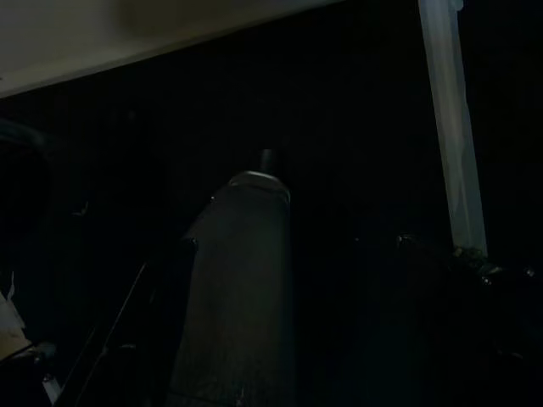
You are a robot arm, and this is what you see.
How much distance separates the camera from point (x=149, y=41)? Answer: Around 37.8 centimeters
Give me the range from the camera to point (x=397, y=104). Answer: Around 37.7 centimeters
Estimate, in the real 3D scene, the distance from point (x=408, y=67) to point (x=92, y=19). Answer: Around 35.1 centimeters
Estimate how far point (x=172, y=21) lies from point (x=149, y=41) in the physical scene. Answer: Around 3.4 centimeters
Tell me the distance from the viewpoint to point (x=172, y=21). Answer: Around 37.1 centimeters
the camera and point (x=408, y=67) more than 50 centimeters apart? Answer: Nope
